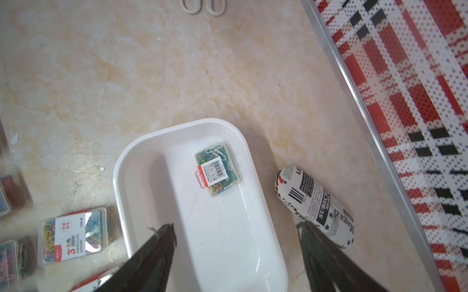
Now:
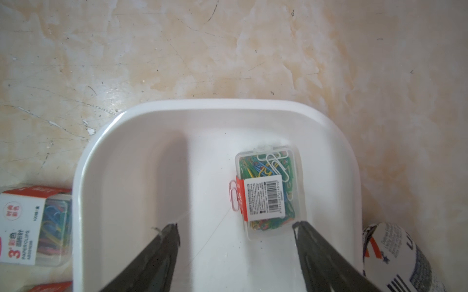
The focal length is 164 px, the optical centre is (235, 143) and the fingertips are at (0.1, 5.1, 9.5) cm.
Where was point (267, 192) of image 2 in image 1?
[215, 167]
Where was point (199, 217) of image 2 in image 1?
[182, 199]
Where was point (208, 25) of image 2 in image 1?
[161, 90]
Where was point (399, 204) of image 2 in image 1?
[295, 155]
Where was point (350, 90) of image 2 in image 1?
[250, 103]
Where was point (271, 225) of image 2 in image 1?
[224, 186]
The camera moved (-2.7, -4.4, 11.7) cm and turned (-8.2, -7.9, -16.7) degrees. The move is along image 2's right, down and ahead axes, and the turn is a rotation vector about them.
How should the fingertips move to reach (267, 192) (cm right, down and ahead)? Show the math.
Same point in image 1: (215, 167)
Lens distortion: small
Without the rotation = (215, 167) rotated by (8.2, 7.9, 16.7) degrees = (235, 140)
Parallax in y = 140 - 192 = -52 px
Pixels from centre = 140 - 143 = -3 px
Depth = (focal length * move down - pixels from centre * move ahead) / parallax = (164 * (-4.4) - (-3) * 11.7) / (-52) = (-721.6 - (-35.1)) / (-52) = -686.5 / (-52) = 13.2 cm
Right of the camera ≈ 2.6 cm
Down from the camera ≈ 3.7 cm
Offset = (right, down, depth) - fingertips = (2.6, 3.7, 13.2) - (0.1, 5.1, 9.5) = (2.5, -1.4, 3.7) cm
Would closing now pinch that exact spot? no
